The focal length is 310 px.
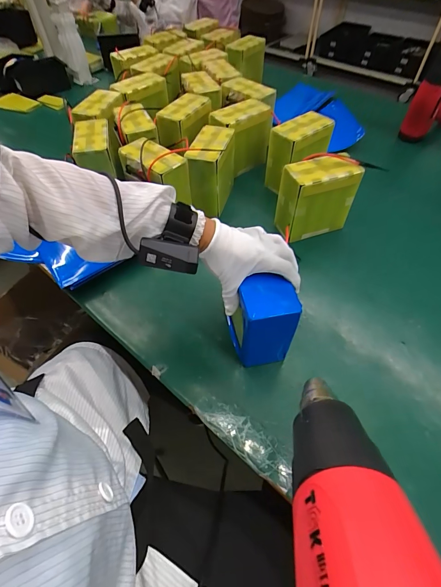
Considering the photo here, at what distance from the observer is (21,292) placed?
1.076m

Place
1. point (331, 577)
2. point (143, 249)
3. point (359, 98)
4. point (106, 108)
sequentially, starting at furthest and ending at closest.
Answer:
point (359, 98) → point (106, 108) → point (143, 249) → point (331, 577)

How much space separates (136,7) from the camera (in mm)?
1541

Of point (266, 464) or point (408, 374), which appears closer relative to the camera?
point (266, 464)

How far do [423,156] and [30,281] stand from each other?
4.446 feet

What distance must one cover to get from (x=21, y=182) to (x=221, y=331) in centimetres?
35.5

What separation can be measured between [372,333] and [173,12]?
1.931 metres

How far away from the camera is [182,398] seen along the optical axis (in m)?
0.475

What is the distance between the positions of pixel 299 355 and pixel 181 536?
30.7 cm

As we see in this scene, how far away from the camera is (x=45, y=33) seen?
104.3 centimetres

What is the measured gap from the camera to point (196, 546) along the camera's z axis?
412 mm

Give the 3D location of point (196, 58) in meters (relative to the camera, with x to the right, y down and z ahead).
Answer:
(-0.075, -0.747, 0.977)

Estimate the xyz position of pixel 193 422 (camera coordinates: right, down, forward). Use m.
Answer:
(-0.088, 0.422, 1.003)

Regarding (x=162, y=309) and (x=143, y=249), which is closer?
(x=143, y=249)

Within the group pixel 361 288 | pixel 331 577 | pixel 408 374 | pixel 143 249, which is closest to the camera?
pixel 331 577

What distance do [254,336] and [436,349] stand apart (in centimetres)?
32.5

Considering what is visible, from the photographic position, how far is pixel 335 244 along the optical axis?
64.7 cm

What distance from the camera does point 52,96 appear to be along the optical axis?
40.82 inches

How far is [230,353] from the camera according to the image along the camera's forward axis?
1.703 feet

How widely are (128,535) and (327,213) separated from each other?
0.618m

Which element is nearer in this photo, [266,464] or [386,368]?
[266,464]

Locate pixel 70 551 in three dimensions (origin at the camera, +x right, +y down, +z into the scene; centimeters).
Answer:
(-10.5, 18.0, 21.5)

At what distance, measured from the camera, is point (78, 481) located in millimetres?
269
